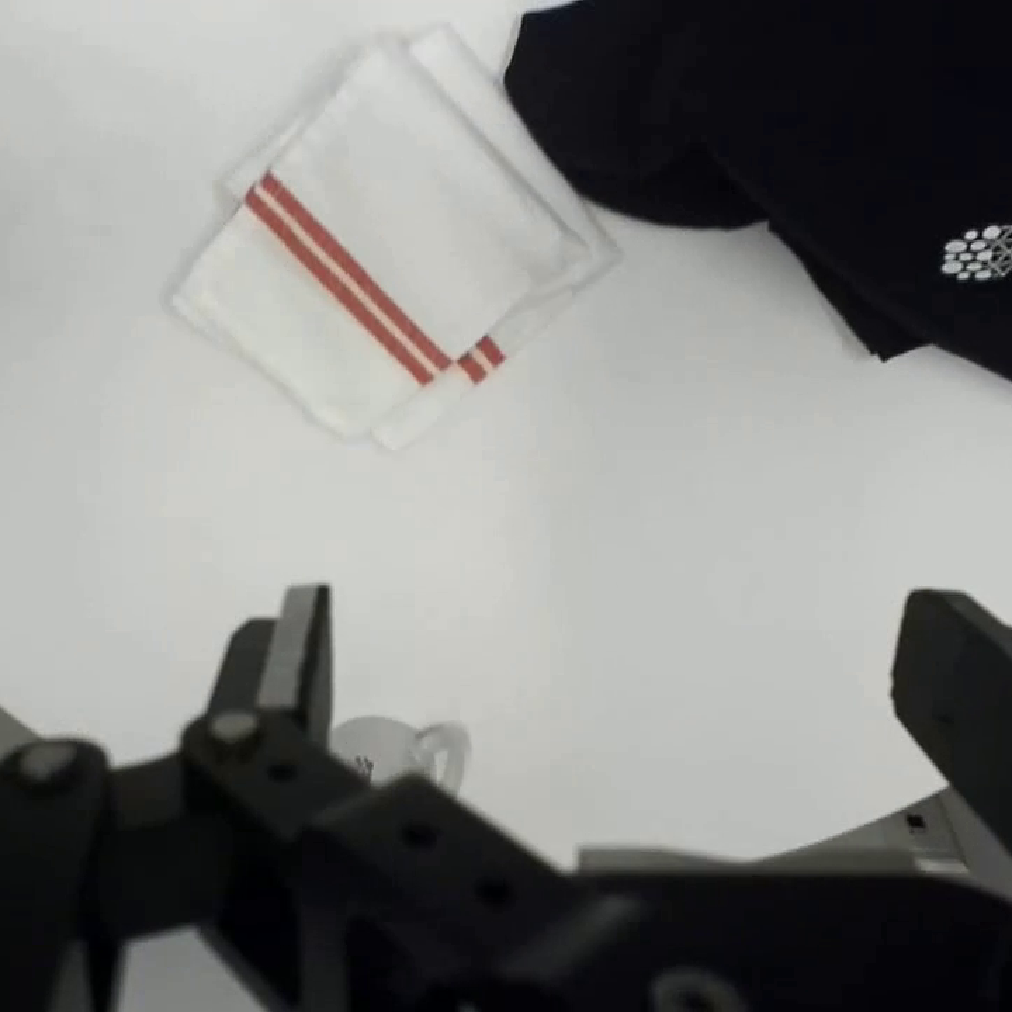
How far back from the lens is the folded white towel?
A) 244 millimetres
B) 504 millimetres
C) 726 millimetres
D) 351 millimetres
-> B) 504 millimetres
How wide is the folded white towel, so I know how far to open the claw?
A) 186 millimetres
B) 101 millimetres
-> A) 186 millimetres
